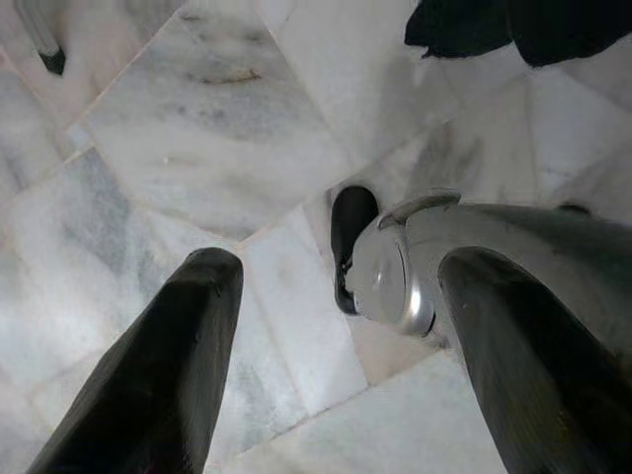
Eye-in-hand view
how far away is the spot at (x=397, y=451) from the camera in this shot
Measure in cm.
Roughly 66.9 cm.
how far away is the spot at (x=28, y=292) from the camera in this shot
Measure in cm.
Roughly 64.8 cm.
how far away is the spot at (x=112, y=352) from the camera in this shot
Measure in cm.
Roughly 6.4 cm.
